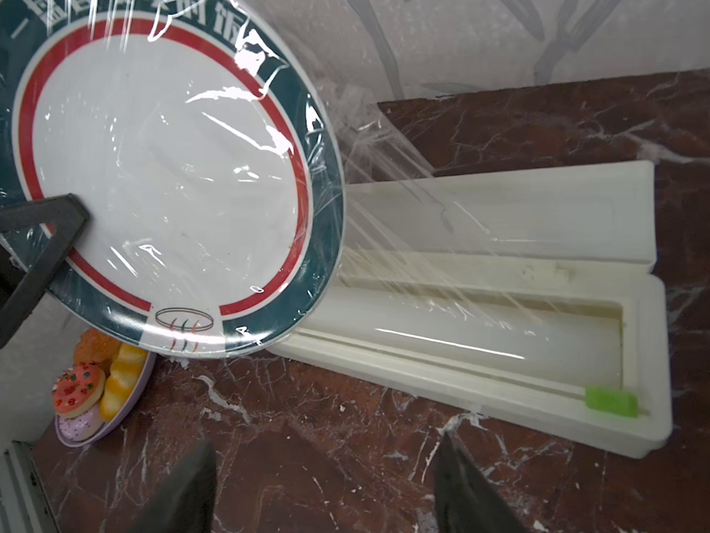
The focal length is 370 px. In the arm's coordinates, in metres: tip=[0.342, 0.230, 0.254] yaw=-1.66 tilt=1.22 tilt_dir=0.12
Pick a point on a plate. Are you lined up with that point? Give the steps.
Plate: pixel (132, 96)
Where the gripper would land, going straight down: (497, 532)
Offset right in the image ≈ -0.059 m
Offset up in the image ≈ 0.122 m
Image right, in the arm's axes = (cos(yaw), sin(yaw)) = (cos(-1.66), sin(-1.66)) = (-0.089, -0.996)
Image up, in the arm's axes = (-sin(yaw), cos(yaw)) = (0.996, -0.089)
Move = offset right × image right + offset up × image up = -0.059 × (-0.089, -0.996) + 0.122 × (0.996, -0.089) = (0.127, 0.048) m
Target = tip + move = (0.342, 0.230) + (0.127, 0.048) = (0.469, 0.278) m
Distance to move = √(0.127² + 0.048²) = 0.136 m
Lined up (within 0.02 m)? 0.136 ≥ 0.02, so no
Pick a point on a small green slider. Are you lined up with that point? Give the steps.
Small green slider: pixel (617, 402)
Where the gripper would land, going straight down: (497, 532)
Offset right in the image ≈ 0.090 m
Offset up in the image ≈ 0.048 m
Image right, in the arm's axes = (cos(yaw), sin(yaw)) = (cos(-1.66), sin(-1.66)) = (-0.089, -0.996)
Image up, in the arm's axes = (-sin(yaw), cos(yaw)) = (0.996, -0.089)
Move = offset right × image right + offset up × image up = 0.090 × (-0.089, -0.996) + 0.048 × (0.996, -0.089) = (0.040, -0.094) m
Target = tip + move = (0.342, 0.230) + (0.040, -0.094) = (0.382, 0.136) m
Distance to move = √(0.040² + (-0.094)²) = 0.102 m
Lined up (within 0.02 m)? 0.102 ≥ 0.02, so no
